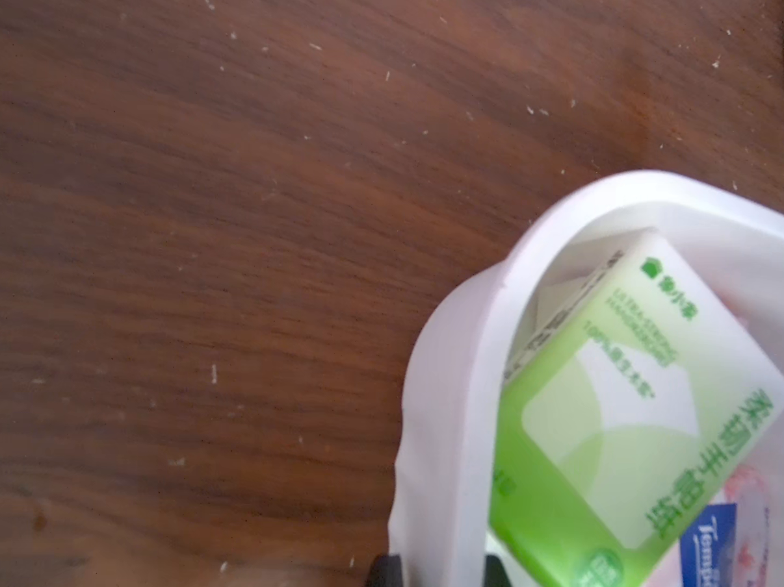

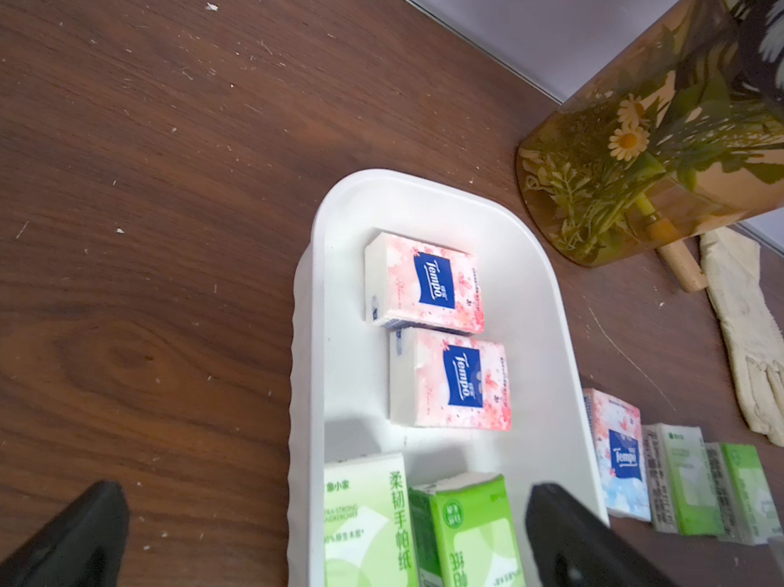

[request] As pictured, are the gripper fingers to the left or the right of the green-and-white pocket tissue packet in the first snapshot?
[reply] Left
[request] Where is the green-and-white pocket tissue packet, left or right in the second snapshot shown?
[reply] Right
